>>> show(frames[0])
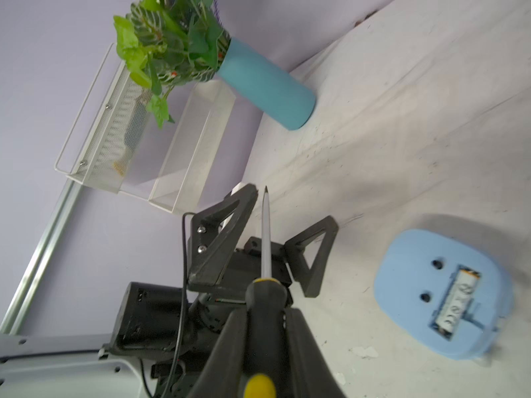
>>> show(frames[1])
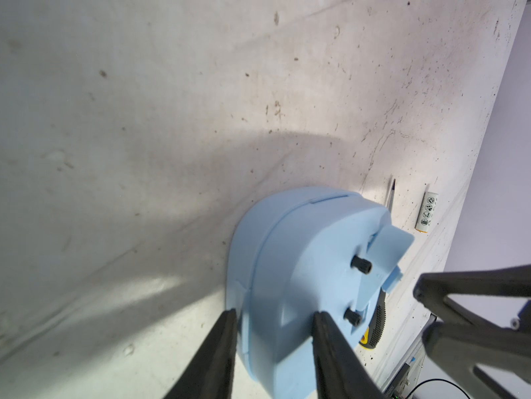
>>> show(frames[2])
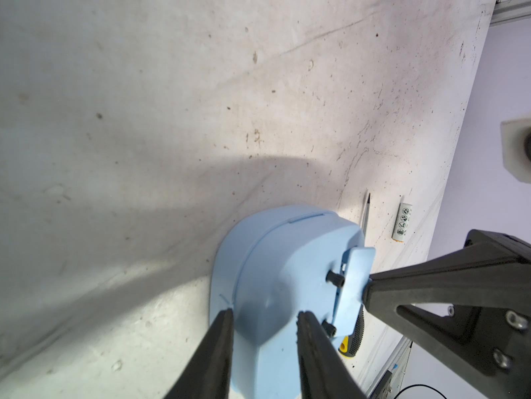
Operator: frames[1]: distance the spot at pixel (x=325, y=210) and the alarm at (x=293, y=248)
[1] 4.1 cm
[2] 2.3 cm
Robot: 2
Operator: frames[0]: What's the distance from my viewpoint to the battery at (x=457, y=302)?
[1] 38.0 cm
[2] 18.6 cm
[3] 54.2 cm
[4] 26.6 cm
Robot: 2
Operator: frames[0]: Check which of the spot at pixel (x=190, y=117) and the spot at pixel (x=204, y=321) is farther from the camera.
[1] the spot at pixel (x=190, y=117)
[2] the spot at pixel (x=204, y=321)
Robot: 1
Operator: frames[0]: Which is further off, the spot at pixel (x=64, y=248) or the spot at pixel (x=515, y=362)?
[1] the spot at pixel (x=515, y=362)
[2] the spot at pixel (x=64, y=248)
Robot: 2
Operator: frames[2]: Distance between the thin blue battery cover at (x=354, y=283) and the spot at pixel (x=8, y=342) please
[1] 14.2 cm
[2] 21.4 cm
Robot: 1
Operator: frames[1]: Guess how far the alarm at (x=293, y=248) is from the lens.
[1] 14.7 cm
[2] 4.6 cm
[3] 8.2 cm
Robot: 3
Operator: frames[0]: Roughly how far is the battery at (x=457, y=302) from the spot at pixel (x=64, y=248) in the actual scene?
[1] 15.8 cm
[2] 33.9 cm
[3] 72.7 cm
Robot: 3
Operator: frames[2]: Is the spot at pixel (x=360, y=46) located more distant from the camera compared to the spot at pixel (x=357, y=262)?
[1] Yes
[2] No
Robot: 1
